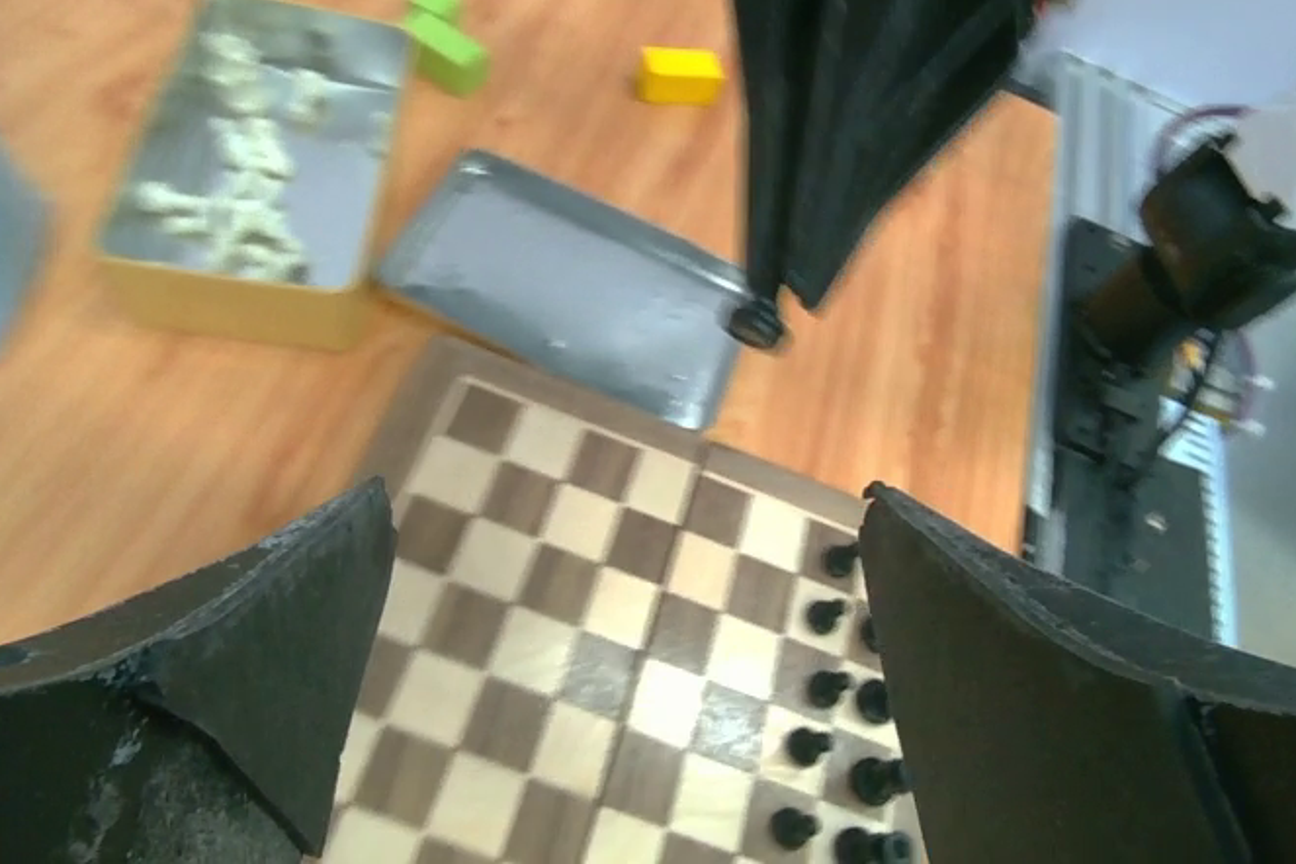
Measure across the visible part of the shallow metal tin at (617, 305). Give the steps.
Real size ≈ 19.4 cm
Edge pixels: (418, 215), (735, 359)
Apparent size = sqrt((735 - 418)^2 + (359 - 215)^2) = 348 px
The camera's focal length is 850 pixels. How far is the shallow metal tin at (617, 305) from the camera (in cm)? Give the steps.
Depth = focal length * real size / apparent size = 850 * 19.4 / 348 = 47.4 cm
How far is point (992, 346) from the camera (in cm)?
53.5
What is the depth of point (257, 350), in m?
0.412
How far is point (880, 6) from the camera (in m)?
0.159
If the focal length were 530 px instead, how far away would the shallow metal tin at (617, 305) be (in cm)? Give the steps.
Depth = focal length * real size / apparent size = 530 * 19.4 / 348 = 29.5 cm
